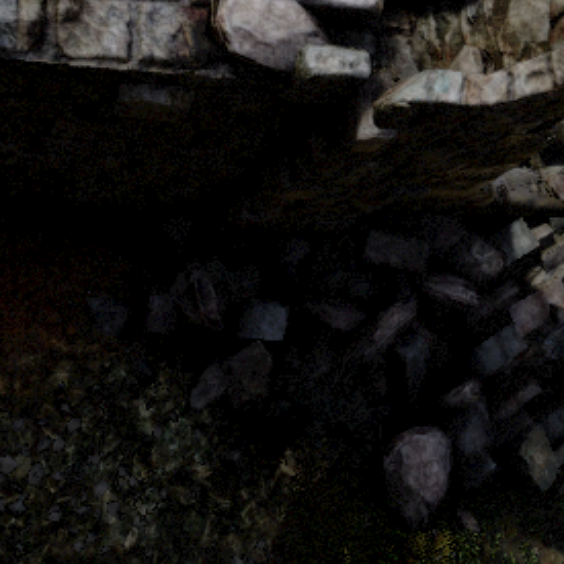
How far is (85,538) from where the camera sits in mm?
7220

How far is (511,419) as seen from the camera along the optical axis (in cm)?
890

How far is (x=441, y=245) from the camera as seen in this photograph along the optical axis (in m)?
8.33

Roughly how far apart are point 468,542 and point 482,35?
6509 millimetres

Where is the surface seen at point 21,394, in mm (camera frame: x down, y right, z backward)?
(936, -2364, -7221)

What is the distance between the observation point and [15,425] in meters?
7.14

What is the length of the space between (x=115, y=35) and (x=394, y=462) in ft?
19.3

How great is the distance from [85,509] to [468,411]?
4.35 metres

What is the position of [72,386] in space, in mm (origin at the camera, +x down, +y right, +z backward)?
(904, -1960, -7387)

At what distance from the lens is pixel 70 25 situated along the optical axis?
3.56 m

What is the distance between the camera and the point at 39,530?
280 inches

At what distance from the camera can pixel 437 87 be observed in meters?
3.54

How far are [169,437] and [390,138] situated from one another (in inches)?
183

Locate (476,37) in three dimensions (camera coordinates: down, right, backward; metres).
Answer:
(-1.65, 1.32, -4.09)

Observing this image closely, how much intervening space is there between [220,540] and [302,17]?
223 inches

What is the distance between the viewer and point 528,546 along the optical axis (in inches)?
348

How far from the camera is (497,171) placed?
20.6 ft
